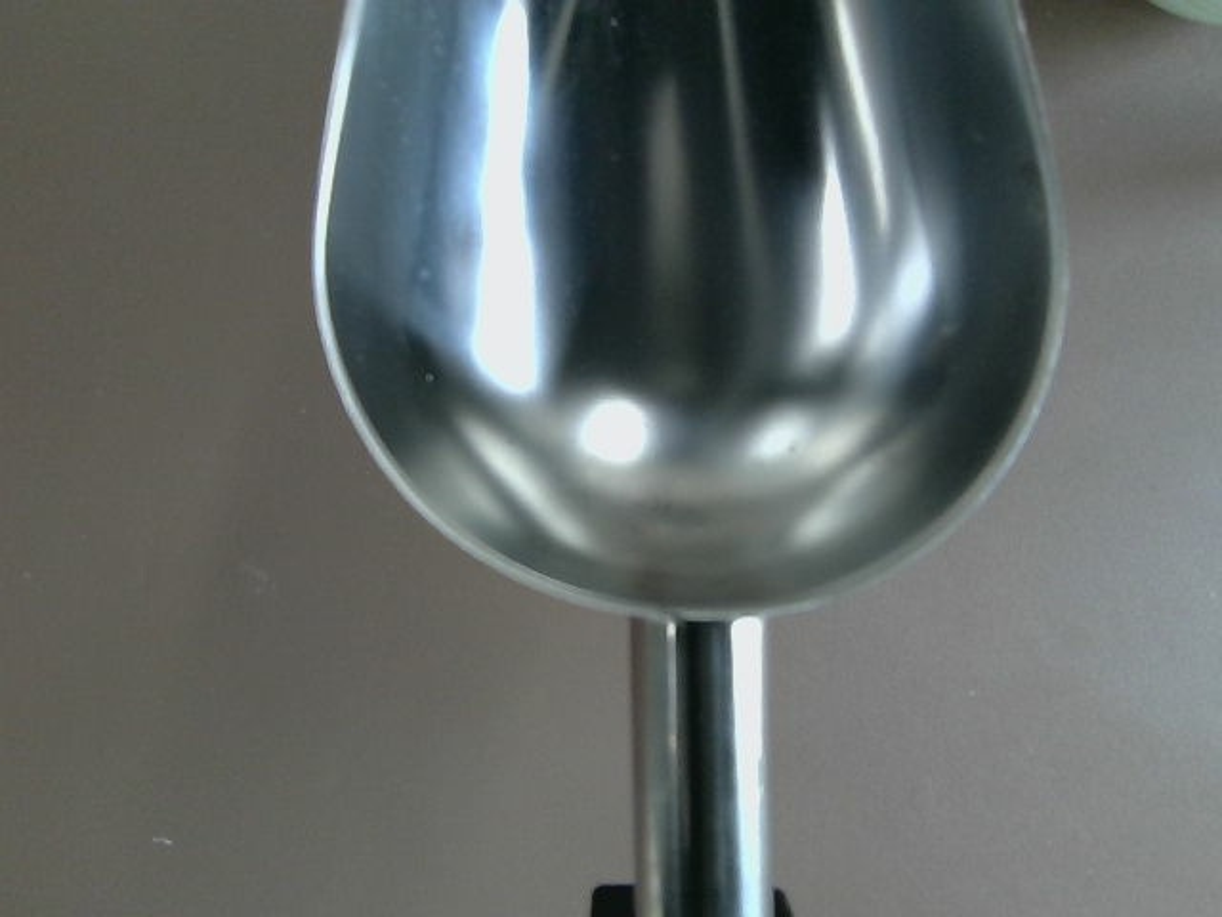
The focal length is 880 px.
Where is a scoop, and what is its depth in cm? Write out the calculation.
Location: (690, 281)
Endpoints: (377, 458), (1011, 458)
Apparent size = 1011 - 377 = 634 px
Physical size ≈ 11.0 cm
Depth = focal length × physical size / apparent size = 880 × 11.0 / 634 = 15.3 cm
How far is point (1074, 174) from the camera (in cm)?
31.4
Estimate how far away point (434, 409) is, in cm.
15.6
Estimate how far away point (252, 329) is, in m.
0.278
